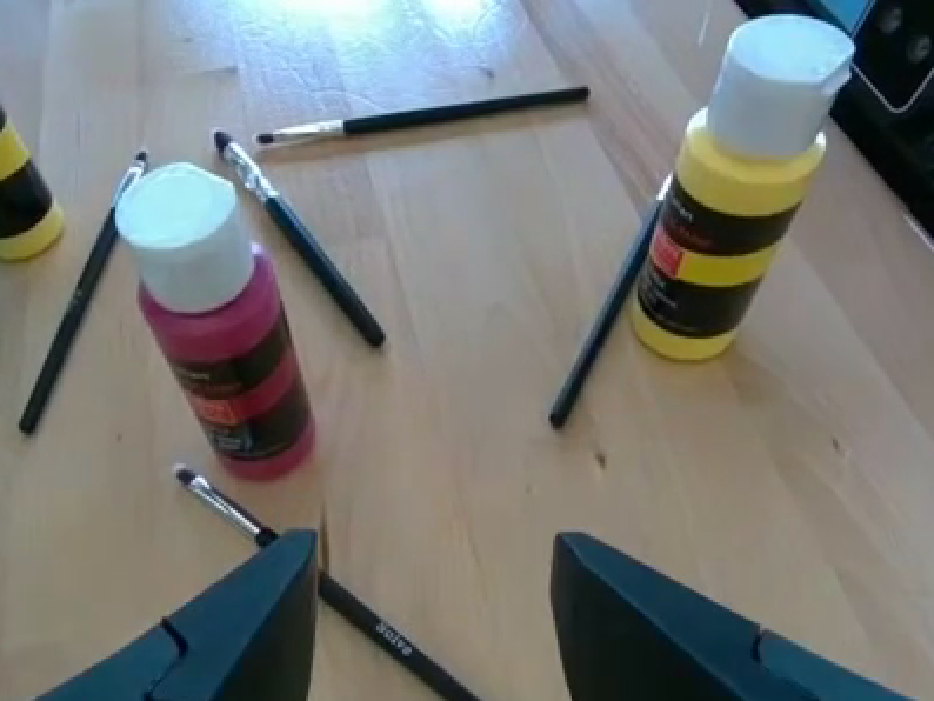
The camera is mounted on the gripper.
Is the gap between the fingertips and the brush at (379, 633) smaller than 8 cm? no
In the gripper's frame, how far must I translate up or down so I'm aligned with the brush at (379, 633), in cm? down 6.7
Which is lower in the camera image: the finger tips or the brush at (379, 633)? the brush at (379, 633)
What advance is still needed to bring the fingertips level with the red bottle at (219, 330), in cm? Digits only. 7.9
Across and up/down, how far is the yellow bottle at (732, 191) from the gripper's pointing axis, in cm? right 8.3, then up 4.7
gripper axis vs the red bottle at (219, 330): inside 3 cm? no
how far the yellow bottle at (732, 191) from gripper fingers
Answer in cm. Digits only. 14.2
